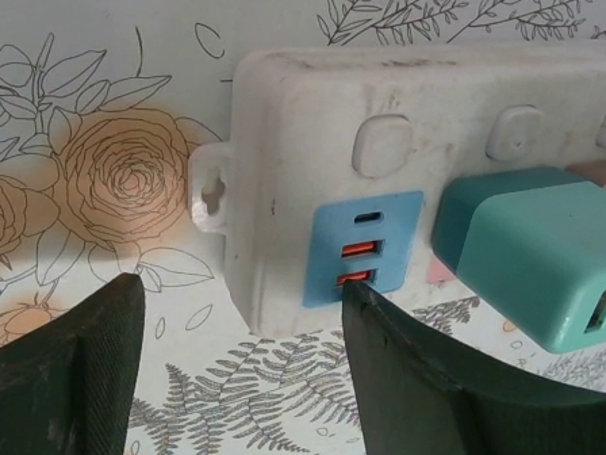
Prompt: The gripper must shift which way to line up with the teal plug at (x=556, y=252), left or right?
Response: From what I can see, right.

